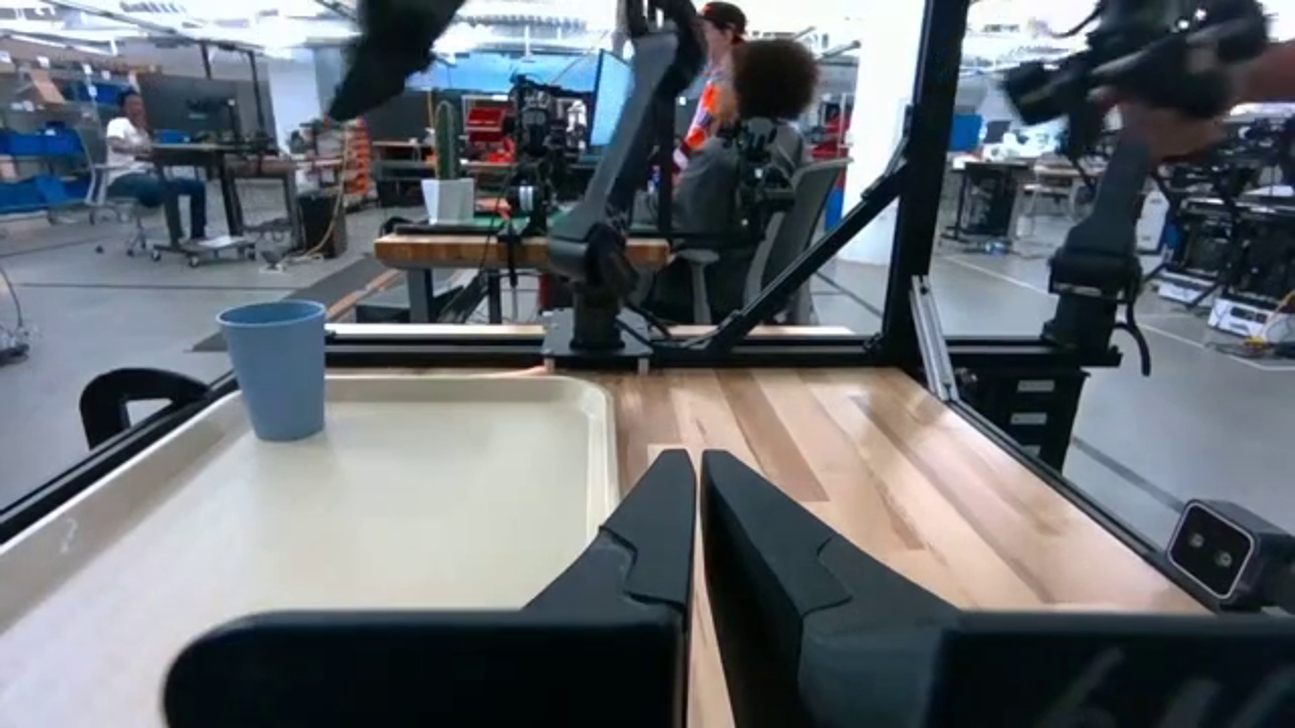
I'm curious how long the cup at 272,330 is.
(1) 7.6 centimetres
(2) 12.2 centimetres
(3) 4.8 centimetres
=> 2
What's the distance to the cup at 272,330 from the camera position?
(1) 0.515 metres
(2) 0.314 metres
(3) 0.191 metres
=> 1
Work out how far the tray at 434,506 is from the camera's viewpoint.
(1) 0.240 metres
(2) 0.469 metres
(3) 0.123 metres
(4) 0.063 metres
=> 2
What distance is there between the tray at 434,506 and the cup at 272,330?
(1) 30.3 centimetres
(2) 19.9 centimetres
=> 2
